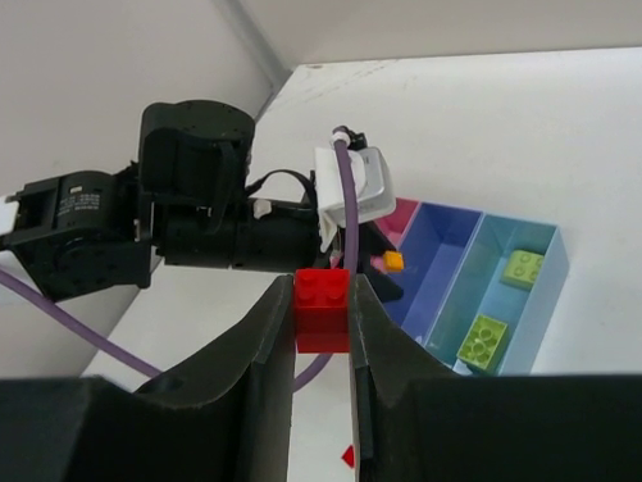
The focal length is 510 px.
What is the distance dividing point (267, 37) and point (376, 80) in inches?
11.21

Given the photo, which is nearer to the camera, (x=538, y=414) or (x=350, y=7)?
(x=538, y=414)

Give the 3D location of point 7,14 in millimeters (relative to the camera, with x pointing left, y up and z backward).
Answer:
(442, 319, -711)

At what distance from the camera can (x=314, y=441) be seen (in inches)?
21.10

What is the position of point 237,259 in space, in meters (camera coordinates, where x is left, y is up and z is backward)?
(0.059, -0.013, -0.363)

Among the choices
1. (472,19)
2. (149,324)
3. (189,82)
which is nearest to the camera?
(472,19)

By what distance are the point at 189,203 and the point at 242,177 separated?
0.128ft

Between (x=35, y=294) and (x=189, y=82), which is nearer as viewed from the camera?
(x=35, y=294)

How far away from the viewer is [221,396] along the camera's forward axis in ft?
0.205

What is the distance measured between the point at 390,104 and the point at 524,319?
18.12 inches

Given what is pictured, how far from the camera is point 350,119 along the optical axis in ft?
2.671

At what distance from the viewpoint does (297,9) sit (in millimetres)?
869

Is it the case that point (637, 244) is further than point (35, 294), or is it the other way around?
point (637, 244)

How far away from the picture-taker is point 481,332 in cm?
47.6

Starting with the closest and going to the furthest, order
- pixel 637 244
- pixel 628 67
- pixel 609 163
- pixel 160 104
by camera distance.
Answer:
pixel 160 104
pixel 637 244
pixel 609 163
pixel 628 67

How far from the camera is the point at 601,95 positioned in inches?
22.89

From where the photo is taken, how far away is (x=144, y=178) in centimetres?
30.8

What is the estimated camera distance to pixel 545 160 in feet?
1.880

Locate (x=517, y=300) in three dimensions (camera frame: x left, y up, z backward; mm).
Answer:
(-195, -59, -498)

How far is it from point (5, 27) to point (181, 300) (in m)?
0.460

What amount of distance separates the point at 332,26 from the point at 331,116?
16.0 cm

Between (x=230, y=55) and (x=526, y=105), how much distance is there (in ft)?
1.992

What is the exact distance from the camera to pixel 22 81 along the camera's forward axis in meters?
0.742
